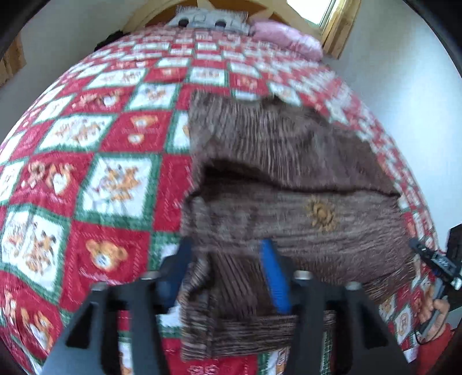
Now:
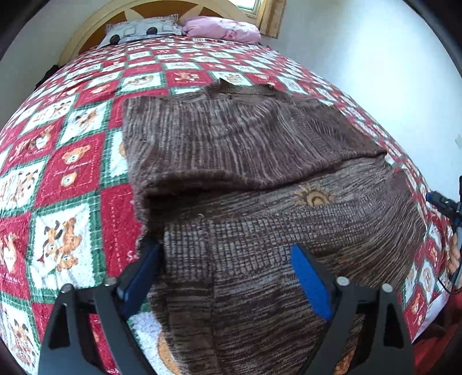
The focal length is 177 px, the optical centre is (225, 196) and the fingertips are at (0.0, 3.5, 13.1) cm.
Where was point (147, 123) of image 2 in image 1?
[210, 115]
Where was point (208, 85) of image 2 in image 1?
[263, 96]
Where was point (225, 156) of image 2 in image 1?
[263, 157]
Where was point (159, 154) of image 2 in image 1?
[216, 141]
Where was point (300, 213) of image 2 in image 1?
[304, 215]
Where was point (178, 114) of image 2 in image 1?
[235, 115]
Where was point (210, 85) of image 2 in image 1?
[265, 97]
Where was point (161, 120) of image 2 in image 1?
[221, 115]
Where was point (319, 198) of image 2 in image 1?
[323, 210]
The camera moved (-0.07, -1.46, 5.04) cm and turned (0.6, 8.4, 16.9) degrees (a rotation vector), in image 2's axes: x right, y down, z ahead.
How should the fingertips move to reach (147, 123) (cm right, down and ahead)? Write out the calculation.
Same point in image 1: (210, 115)
Lens distortion: too large to triangulate
Depth ≈ 15.5 cm
Right of the camera ≈ -7.9 cm
Down from the camera ≈ -7.3 cm
Offset = (right, down, depth) - fingertips = (-7.9, -7.3, 15.5) - (0.0, 3.5, 13.1) = (-7.9, -10.8, 2.4) cm
If I closed now, would that point be between the fingertips? no
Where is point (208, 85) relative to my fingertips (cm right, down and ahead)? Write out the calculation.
Same point in image 1: (263, 96)
Lens distortion: large, but it mostly cancels out here
With the camera's turn undone = (263, 96) rotated by (-0.6, -8.4, -16.9) degrees = (207, 96)
Shift in y = 96 - 85 = 11 px
Pixels from centre = 96 - 196 = -100 px
Depth = (focal length × move down - pixels from centre × move ahead) / shift = (177 × (-1.46) - (-100) × 5.04) / 11 = (-258.42 - (-504)) / 11 = 245.58 / 11 = 22.3 cm
Right of the camera ≈ -2.6 cm
Down from the camera ≈ -16.3 cm
Offset = (right, down, depth) - fingertips = (-2.6, -16.3, 22.3) - (0.0, 3.5, 13.1) = (-2.6, -19.8, 9.2) cm
If I closed now, would that point be between the fingertips? no
